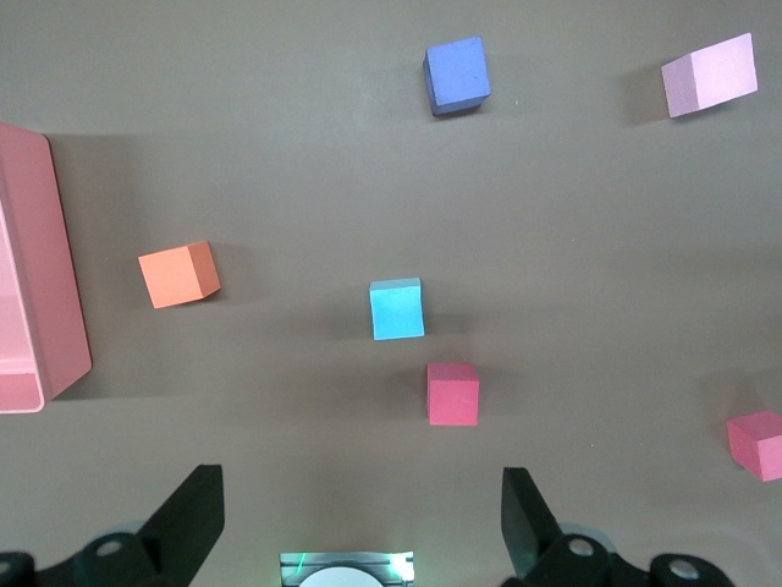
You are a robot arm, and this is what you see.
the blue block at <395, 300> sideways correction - right 1.0 cm
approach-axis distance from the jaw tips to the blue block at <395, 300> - 38.2 cm
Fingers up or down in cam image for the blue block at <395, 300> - up
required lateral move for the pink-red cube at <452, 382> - right
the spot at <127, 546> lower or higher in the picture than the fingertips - lower
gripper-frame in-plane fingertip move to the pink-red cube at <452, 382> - right 7.8 cm and down 7.1 cm
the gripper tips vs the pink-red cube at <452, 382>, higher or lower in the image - lower
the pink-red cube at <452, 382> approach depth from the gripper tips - 39.4 cm
